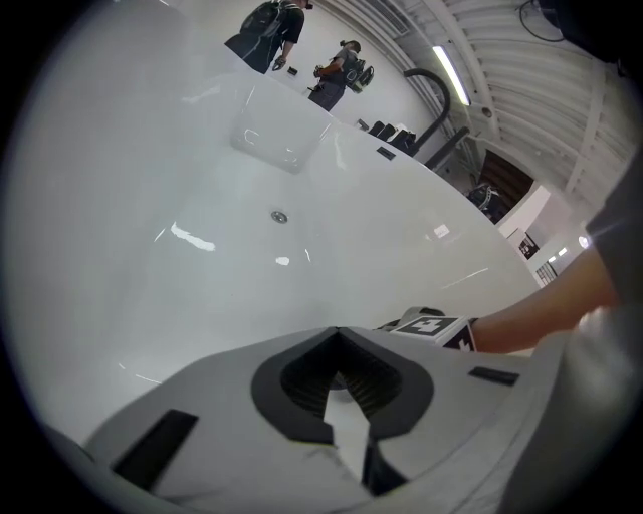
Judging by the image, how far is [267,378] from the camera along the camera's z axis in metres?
0.062

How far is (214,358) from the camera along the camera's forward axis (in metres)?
0.068

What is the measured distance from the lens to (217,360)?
0.219ft

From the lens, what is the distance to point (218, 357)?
0.226 feet
